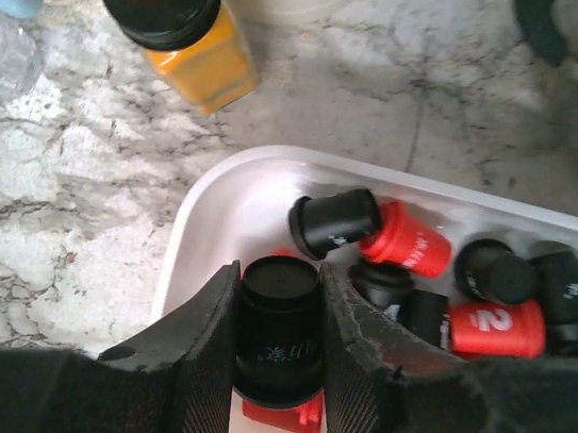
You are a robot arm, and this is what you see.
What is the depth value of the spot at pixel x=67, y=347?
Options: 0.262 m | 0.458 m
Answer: 0.262 m
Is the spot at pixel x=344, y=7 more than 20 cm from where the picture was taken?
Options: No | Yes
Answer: Yes
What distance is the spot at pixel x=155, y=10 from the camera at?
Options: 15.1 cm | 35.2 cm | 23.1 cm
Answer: 15.1 cm
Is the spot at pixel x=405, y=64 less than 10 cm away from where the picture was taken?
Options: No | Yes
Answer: No
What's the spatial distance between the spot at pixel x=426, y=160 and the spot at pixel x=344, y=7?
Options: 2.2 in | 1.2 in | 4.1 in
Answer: 4.1 in
